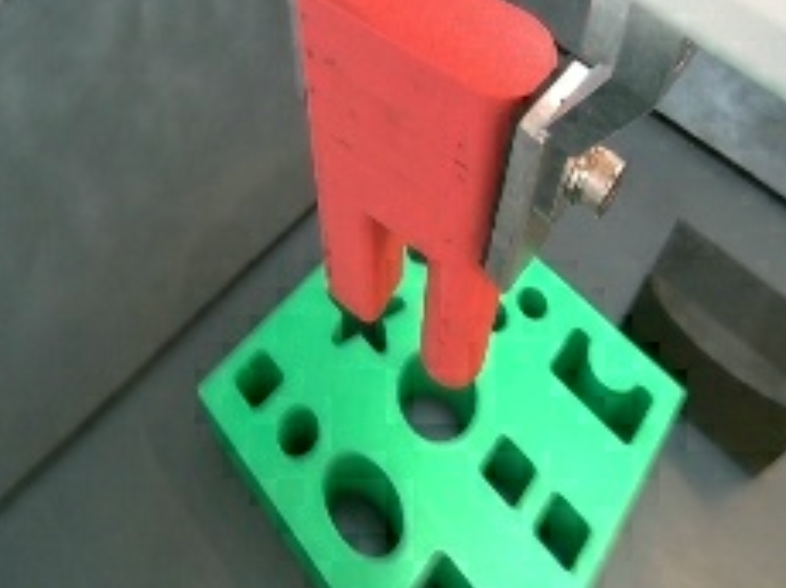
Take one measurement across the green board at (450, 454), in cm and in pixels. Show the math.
True span ≈ 23.0 cm
Endpoints: (323, 582), (594, 311)
Span in the image = √((594 - 323)² + (582 - 311)²) = 383 px
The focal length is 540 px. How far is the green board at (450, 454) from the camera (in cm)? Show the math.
Distance from the camera = focal length × true span / span in the image = 540 × 23.0 / 383 = 32.4 cm
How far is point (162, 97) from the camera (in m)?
0.390
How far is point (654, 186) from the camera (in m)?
0.514
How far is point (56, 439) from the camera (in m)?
0.366
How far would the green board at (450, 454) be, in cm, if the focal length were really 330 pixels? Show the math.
Distance from the camera = focal length × true span / span in the image = 330 × 23.0 / 383 = 19.8 cm
